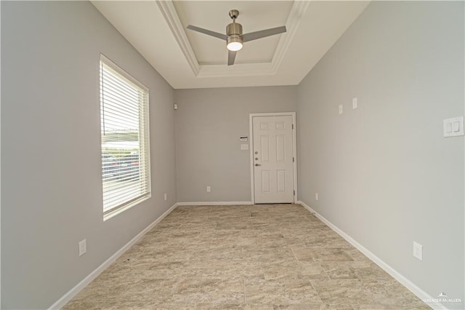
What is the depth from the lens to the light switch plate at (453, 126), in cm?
147.0
